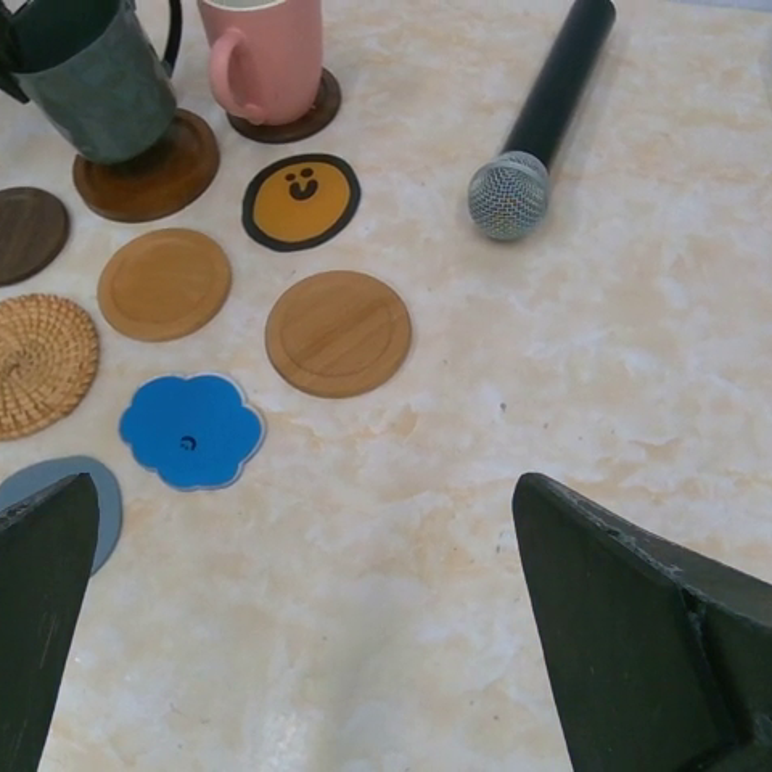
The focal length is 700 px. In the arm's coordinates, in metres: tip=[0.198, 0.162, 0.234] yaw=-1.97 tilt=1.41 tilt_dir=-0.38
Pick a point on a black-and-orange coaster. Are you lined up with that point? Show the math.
Black-and-orange coaster: at (301, 200)
Where the gripper would land if lowered straight down: (360, 668)
Offset right in the image ≈ -0.032 m
Offset up in the image ≈ 0.309 m
Image right, in the arm's axes = (cos(yaw), sin(yaw)) = (cos(-1.97), sin(-1.97)) = (-0.389, -0.921)
Image up, in the arm's axes = (-sin(yaw), cos(yaw)) = (0.921, -0.389)
Move = offset right × image right + offset up × image up = -0.032 × (-0.389, -0.921) + 0.309 × (0.921, -0.389) = (0.297, -0.091) m
Target = tip + move = (0.198, 0.162) + (0.297, -0.091) = (0.495, 0.071) m
Distance to move = √(0.297² + (-0.091)²) = 0.311 m
Lined up (within 0.02 m)? 0.311 ≥ 0.02, so no
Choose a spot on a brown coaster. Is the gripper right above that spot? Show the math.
Brown coaster: at (23, 354)
Where the gripper would land if lowered straight down: (360, 668)
Offset right in the image ≈ -0.211 m
Offset up in the image ≈ 0.192 m
Image right, in the arm's axes = (cos(yaw), sin(yaw)) = (cos(-1.97), sin(-1.97)) = (-0.389, -0.921)
Image up, in the arm's axes = (-sin(yaw), cos(yaw)) = (0.921, -0.389)
Move = offset right × image right + offset up × image up = -0.211 × (-0.389, -0.921) + 0.192 × (0.921, -0.389) = (0.259, 0.120) m
Target = tip + move = (0.198, 0.162) + (0.259, 0.120) = (0.457, 0.282) m
Distance to move = √(0.259² + 0.120²) = 0.285 m
Lined up (within 0.02 m)? 0.285 ≥ 0.02, so no
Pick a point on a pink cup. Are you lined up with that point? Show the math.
Pink cup: at (264, 32)
Where the gripper would land if lowered straight down: (360, 668)
Offset right in the image ≈ -0.044 m
Offset up in the image ≈ 0.364 m
Image right, in the arm's axes = (cos(yaw), sin(yaw)) = (cos(-1.97), sin(-1.97)) = (-0.389, -0.921)
Image up, in the arm's axes = (-sin(yaw), cos(yaw)) = (0.921, -0.389)
Move = offset right × image right + offset up × image up = -0.044 × (-0.389, -0.921) + 0.364 × (0.921, -0.389) = (0.352, -0.101) m
Target = tip + move = (0.198, 0.162) + (0.352, -0.101) = (0.550, 0.061) m
Distance to move = √(0.352² + (-0.101)²) = 0.366 m
Lined up (within 0.02 m)? 0.366 ≥ 0.02, so no
